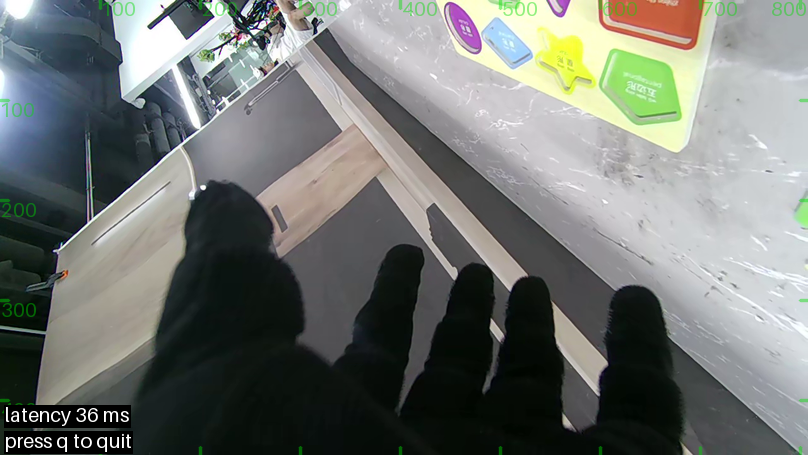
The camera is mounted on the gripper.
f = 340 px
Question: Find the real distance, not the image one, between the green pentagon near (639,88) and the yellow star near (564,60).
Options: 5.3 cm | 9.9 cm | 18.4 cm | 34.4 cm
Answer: 5.3 cm

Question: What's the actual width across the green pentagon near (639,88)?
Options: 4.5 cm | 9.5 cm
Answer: 4.5 cm

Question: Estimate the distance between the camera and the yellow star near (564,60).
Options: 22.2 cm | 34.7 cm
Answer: 22.2 cm

